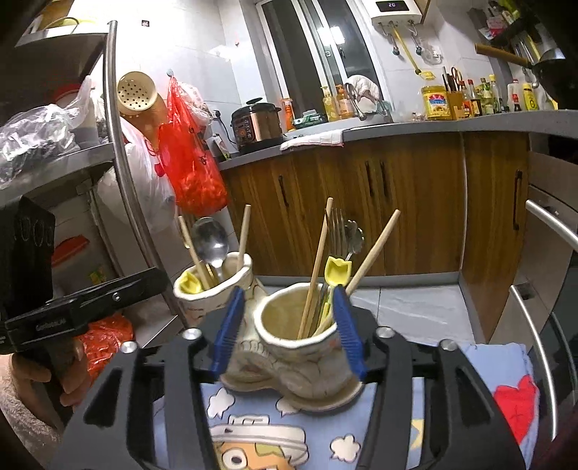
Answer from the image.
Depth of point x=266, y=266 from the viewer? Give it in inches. 51.0 inches.
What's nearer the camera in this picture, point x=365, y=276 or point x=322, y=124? Point x=365, y=276.
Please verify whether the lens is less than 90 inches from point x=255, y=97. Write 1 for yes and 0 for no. 1
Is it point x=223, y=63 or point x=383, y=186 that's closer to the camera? Point x=383, y=186.
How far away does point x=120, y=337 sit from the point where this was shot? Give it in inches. 13.5 inches.
